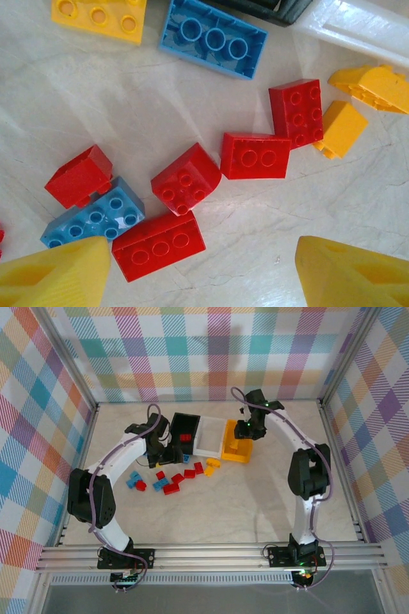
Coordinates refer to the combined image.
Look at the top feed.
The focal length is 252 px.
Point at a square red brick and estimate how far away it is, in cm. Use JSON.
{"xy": [296, 112], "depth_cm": 18.5}
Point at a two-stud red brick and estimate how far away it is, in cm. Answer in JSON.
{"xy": [254, 155], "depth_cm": 18.5}
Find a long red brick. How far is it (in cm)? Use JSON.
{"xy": [158, 246], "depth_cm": 18.7}
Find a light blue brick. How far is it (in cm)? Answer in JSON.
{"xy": [96, 221], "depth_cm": 16.8}
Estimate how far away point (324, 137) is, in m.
0.20
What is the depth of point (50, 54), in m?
0.15
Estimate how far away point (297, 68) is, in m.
0.20
